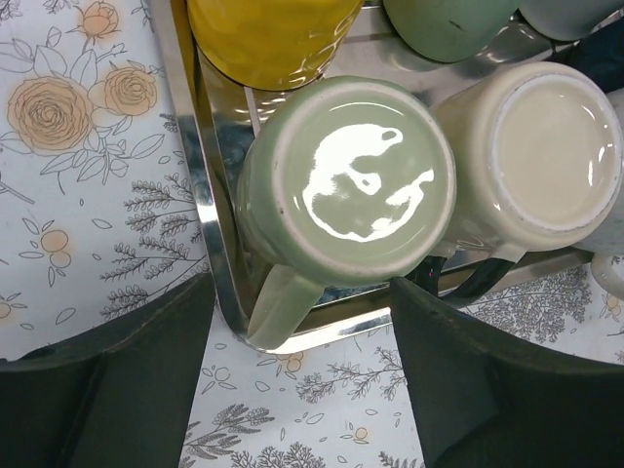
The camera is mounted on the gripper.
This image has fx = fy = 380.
In this picture, how far from the camera is the spot at pixel <115, 84>?
Answer: 0.202 m
Compute the depth of the spot at pixel <335, 343> in camera coordinates.
Answer: 0.231 m
does the camera sit more than 0.4 m from the spot at pixel <292, 358>
(yes/no)
Answer: no
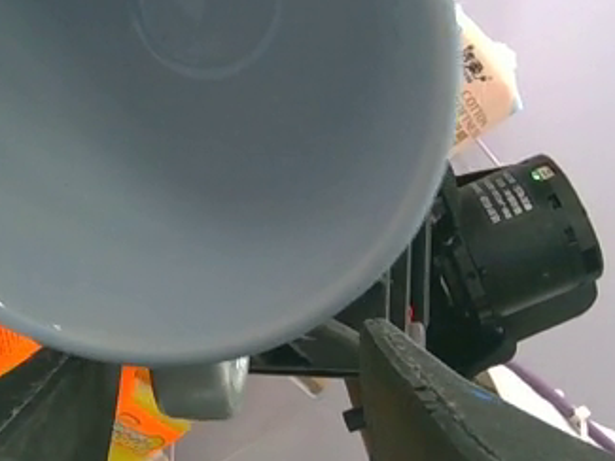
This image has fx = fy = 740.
In this picture, how far from the camera is the spot at pixel <400, 295>?
Answer: 0.228 m
Compute the depth of the spot at pixel <173, 267> in camera coordinates.
Answer: 0.120 m
does the camera sit more than 0.07 m from the spot at pixel <112, 286>
(yes/no)
Answer: yes
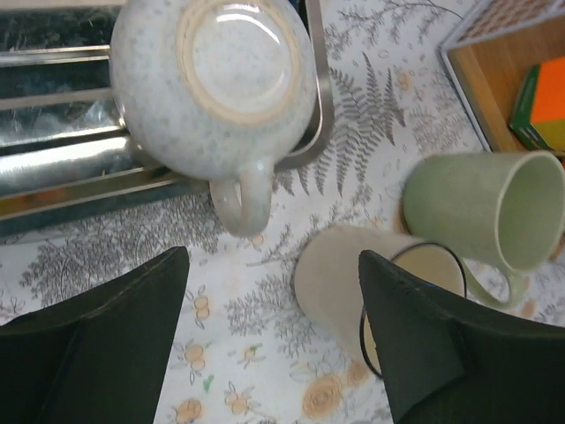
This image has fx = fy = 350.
In this picture, how far from the camera is the spot at pixel <208, 23>?
Answer: 0.130 m
Compute the depth of the spot at pixel <38, 170> in camera coordinates.
Answer: 0.185 m
does the camera sit more than 0.5 m from the spot at pixel <177, 403>
(yes/no)
Answer: no
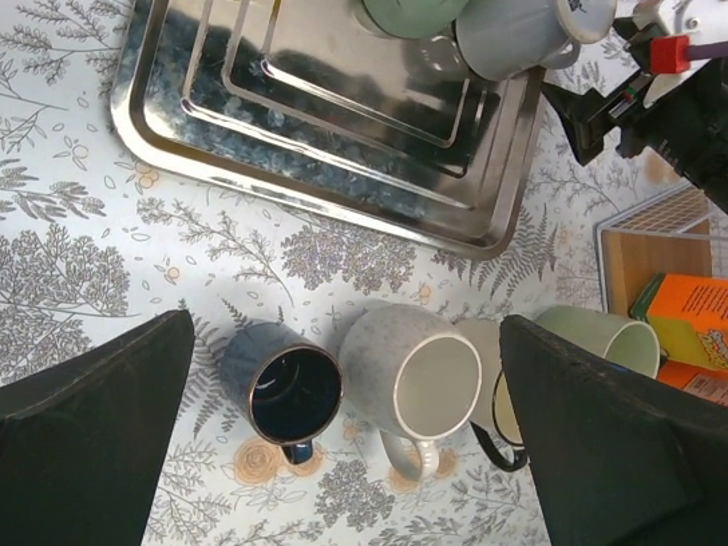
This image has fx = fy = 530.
In this picture, how far from the camera is the spot at pixel <292, 194>?
Answer: 0.374 m
Compute the depth of the spot at pixel <712, 424> in camera coordinates.
Answer: 0.073 m
does the camera sit more than 0.2 m from the spot at pixel <570, 368>
(yes/no)
Answer: no
